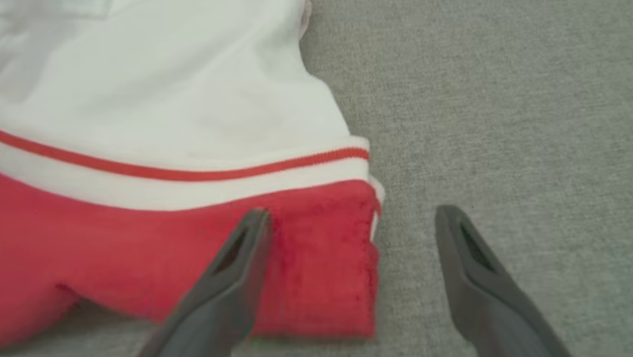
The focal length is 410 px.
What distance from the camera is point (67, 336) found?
120 mm

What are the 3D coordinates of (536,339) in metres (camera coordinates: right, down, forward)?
(0.037, 0.027, 0.067)

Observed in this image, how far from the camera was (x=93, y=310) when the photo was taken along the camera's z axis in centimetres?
12.3

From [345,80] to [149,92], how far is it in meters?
0.075

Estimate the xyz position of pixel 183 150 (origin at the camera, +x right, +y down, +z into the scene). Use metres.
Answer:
(-0.043, -0.009, 0.137)

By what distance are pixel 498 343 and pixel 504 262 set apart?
0.163 feet

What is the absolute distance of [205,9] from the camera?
16.9cm

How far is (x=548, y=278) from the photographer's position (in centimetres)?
11.0

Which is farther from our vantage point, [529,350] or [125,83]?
[125,83]

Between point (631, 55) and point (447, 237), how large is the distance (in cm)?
13.5

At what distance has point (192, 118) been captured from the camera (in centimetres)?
14.3

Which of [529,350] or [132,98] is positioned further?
[132,98]

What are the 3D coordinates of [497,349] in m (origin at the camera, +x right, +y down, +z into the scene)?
(0.032, 0.030, 0.070)

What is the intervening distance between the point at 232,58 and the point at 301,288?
0.089 meters

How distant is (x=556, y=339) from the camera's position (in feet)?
0.220

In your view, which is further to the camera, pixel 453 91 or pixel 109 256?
pixel 453 91

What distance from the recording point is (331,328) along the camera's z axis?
10.4 cm

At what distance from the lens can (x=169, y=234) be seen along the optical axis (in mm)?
119

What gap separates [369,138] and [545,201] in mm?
61

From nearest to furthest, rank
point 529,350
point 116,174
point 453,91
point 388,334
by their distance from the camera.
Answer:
1. point 529,350
2. point 388,334
3. point 116,174
4. point 453,91

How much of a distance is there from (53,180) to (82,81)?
1.65 inches

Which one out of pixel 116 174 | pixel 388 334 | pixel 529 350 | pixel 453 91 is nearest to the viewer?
pixel 529 350

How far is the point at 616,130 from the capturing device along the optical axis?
138 mm
